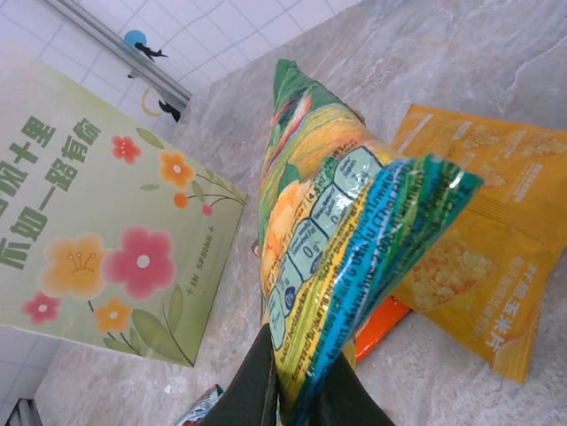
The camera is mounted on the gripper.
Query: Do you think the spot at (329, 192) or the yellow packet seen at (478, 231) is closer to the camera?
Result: spot at (329, 192)
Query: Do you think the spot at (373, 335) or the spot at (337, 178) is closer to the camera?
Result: spot at (337, 178)
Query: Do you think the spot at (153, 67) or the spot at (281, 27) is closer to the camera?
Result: spot at (281, 27)
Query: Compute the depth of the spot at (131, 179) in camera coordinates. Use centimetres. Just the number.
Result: 32.1
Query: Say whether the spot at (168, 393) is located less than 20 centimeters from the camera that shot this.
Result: no
